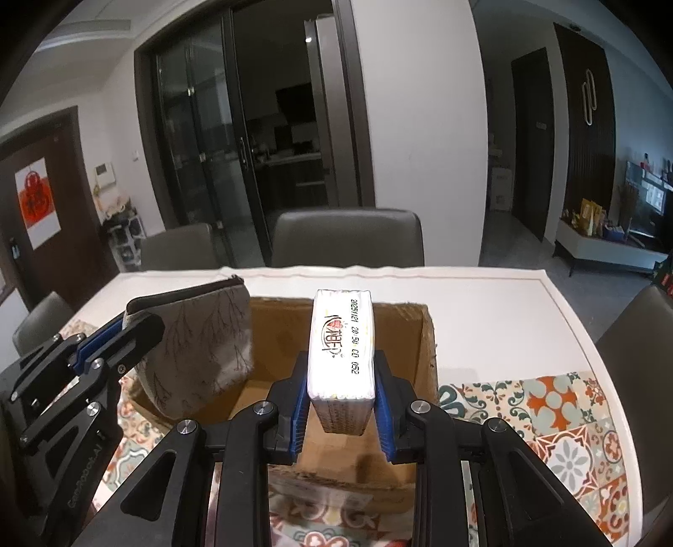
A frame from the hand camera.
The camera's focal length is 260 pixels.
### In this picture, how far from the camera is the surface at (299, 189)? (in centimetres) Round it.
319

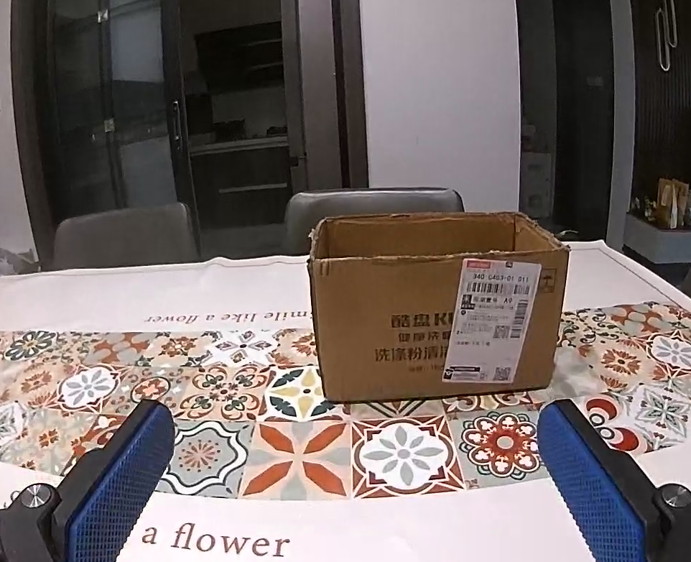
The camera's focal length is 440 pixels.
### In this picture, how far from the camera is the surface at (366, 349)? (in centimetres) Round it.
40

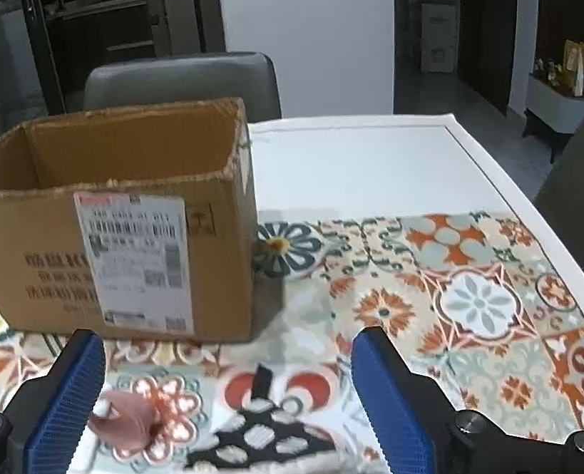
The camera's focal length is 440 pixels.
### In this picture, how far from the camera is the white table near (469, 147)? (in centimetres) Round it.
62

